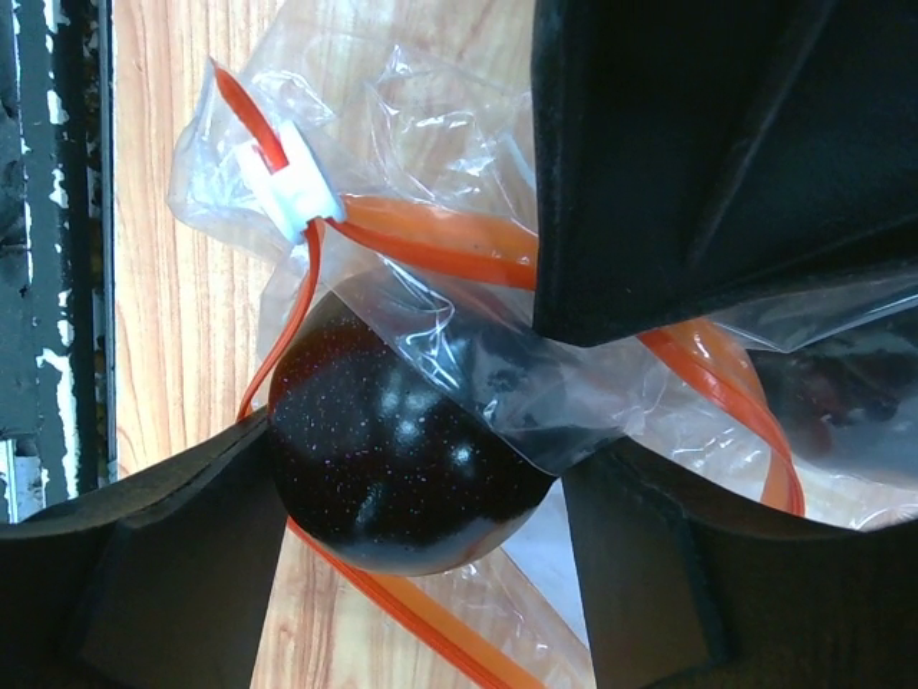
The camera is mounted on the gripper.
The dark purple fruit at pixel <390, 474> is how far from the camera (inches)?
4.0 in.
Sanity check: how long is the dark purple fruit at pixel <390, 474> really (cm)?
5.7 cm.
